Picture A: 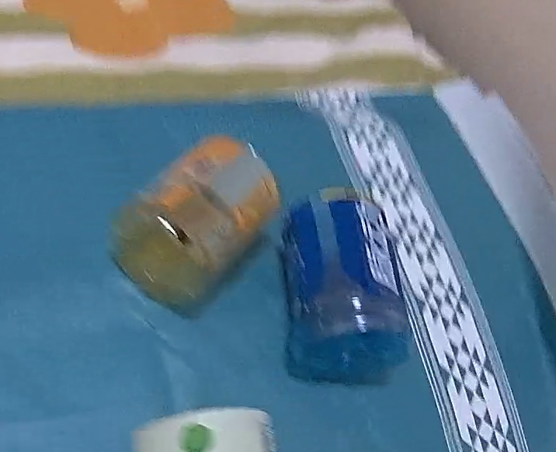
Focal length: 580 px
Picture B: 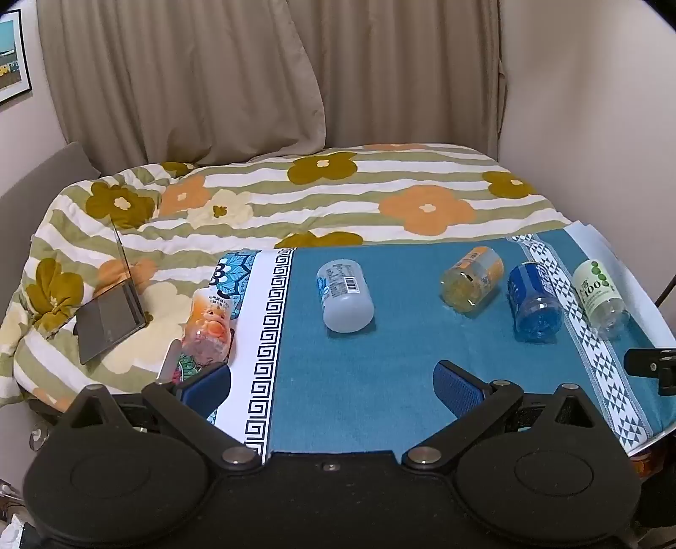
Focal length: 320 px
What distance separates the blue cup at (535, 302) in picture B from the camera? 31.0 centimetres.
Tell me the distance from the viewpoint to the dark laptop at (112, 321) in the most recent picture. 67.6 centimetres.
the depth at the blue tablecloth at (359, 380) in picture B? 33.4 centimetres.
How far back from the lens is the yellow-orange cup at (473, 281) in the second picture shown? 34.5 centimetres.
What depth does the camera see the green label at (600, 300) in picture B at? 30.5 centimetres.
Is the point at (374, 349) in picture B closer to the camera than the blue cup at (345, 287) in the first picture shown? No.
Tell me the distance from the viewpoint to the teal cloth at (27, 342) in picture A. 26.8 centimetres.
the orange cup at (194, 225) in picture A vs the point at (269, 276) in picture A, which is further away The point at (269, 276) in picture A.
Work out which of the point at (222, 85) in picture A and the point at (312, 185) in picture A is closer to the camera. The point at (312, 185) in picture A.
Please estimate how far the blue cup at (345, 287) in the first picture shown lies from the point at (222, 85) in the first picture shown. 47.9 centimetres.
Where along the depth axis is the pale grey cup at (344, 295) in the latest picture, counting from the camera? 34.6 centimetres.
